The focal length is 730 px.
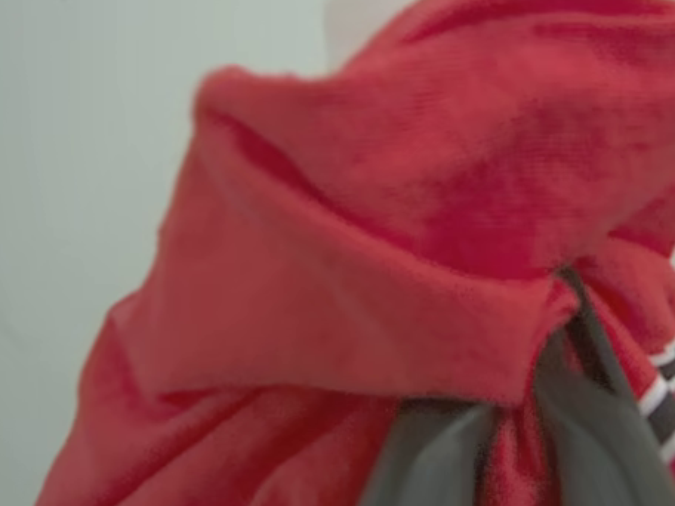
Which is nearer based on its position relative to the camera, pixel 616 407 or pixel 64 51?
pixel 616 407

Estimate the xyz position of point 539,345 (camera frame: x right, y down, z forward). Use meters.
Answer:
(0.025, 0.011, 0.086)

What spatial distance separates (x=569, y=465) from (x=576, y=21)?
0.05 m

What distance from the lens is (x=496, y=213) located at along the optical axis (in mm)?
83

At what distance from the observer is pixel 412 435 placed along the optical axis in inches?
3.22

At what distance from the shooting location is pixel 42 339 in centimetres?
60.2

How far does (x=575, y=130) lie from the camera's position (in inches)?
3.13

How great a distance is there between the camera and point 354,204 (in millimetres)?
83

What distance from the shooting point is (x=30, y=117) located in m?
0.53

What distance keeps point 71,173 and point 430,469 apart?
526 millimetres

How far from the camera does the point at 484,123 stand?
3.12 inches

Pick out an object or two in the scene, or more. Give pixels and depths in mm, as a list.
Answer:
- red cloth (381, 224): 84 mm

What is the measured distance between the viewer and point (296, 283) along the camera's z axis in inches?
3.65

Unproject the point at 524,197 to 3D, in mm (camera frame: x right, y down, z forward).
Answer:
(22, -6, 82)

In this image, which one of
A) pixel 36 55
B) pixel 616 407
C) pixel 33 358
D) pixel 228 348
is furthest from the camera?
pixel 33 358

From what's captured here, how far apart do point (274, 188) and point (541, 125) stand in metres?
0.03

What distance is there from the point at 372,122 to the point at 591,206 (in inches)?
1.11

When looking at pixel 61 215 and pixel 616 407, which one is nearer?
pixel 616 407
